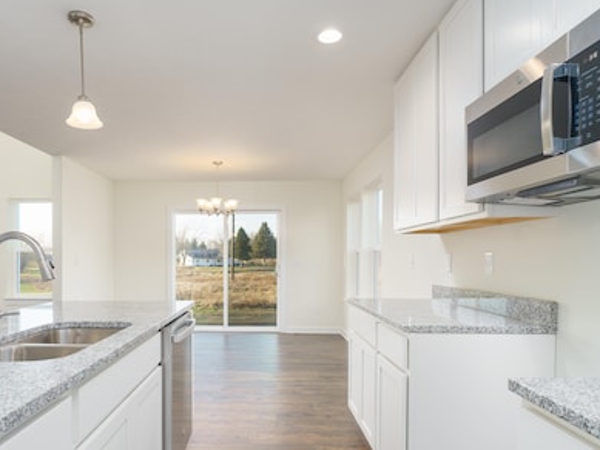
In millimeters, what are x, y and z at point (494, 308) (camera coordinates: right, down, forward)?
(1003, 451, 2319)

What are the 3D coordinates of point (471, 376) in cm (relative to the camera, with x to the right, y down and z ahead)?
(74, 67, 189)

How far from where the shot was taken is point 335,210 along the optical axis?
23.1 ft

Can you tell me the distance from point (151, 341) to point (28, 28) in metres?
1.91

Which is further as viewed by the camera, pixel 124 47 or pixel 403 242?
pixel 403 242

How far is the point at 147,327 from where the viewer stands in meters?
1.76

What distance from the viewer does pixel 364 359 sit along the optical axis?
2.67 metres

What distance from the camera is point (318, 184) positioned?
7.05 meters

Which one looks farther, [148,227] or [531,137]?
[148,227]

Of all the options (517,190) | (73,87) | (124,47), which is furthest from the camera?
(73,87)

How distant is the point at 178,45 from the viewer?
2618 millimetres

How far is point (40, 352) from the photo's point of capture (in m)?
1.65

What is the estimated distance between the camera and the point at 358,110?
3.81 m

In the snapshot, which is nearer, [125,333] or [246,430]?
[125,333]

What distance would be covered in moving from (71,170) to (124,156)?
85cm

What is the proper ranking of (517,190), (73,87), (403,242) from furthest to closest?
(403,242), (73,87), (517,190)

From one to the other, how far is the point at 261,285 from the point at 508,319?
16.7ft

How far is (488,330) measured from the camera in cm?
190

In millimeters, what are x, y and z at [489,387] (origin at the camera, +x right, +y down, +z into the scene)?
(812, 712, 1886)

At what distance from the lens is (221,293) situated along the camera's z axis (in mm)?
6841

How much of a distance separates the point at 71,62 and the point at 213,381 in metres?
2.89

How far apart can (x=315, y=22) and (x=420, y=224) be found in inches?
50.0

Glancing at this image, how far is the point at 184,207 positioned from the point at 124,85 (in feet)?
12.7
